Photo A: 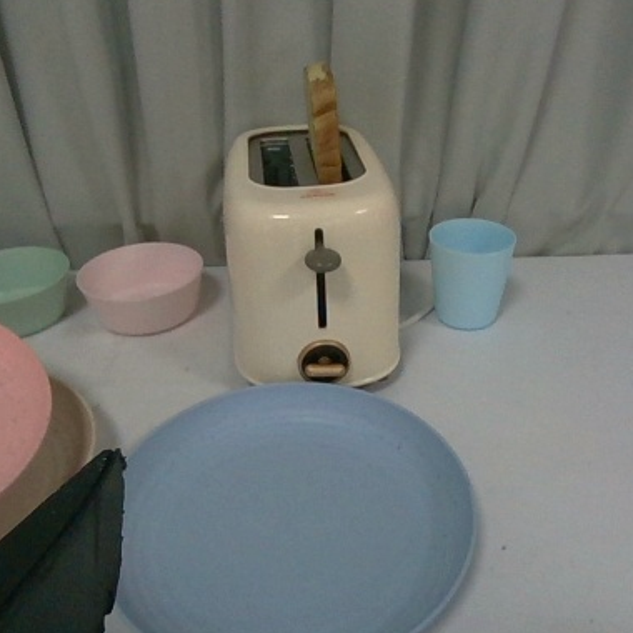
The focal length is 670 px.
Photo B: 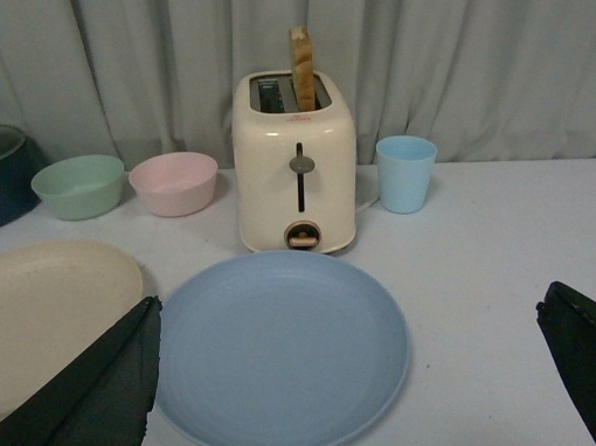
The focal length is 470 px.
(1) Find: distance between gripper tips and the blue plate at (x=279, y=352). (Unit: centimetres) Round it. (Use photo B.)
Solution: 34 cm
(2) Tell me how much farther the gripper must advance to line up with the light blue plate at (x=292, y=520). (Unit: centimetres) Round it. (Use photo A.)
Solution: 22 cm
